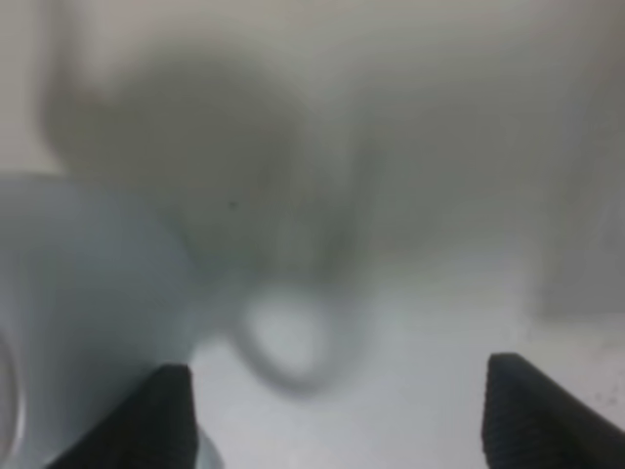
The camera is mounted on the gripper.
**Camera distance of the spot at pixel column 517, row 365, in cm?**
10.8 centimeters, roughly.

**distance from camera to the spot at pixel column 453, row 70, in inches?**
Roughly 5.7 inches.

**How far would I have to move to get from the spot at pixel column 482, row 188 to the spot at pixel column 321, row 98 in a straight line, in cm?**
Just about 4.7 centimeters.

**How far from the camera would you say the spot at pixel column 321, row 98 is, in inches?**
Around 6.0 inches.

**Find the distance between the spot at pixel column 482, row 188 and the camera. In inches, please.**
It's 5.7 inches away.

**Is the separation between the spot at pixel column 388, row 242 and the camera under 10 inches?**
yes

